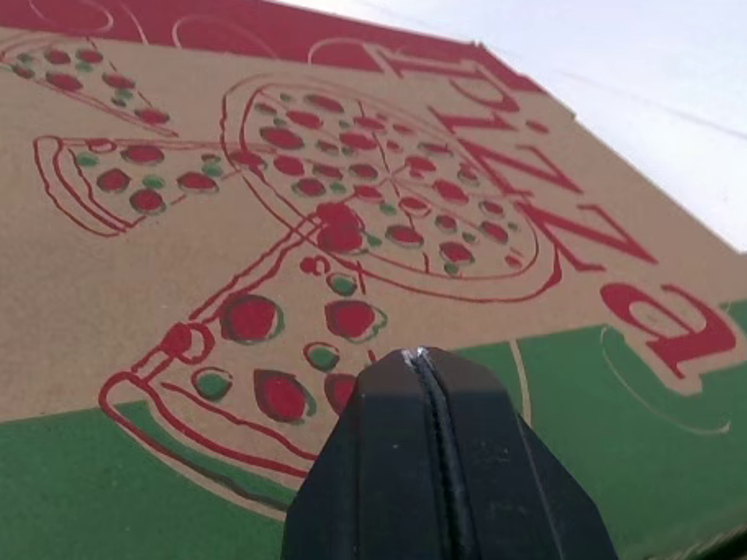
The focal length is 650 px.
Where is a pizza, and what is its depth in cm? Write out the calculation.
Location: (108, 184)
Endpoints: (45, 184), (220, 189)
Span in the image = √((220 − 45)² + (189 − 184)²) = 175 px
True span ≈ 3.5 cm
Depth = focal length × true span / span in the image = 650 × 3.5 / 175 = 13.0 cm
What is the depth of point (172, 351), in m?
0.10
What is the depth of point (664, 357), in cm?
14.2
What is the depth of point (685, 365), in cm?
14.2
